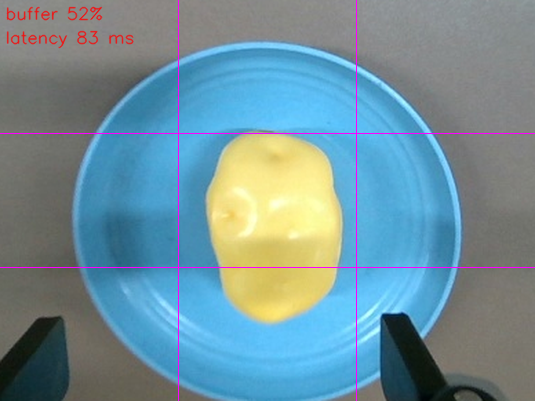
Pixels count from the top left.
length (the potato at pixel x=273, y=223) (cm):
8.8
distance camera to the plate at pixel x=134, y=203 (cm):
29.0
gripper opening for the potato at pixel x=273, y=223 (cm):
6.1
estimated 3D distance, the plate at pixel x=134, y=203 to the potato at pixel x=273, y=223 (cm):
9.2
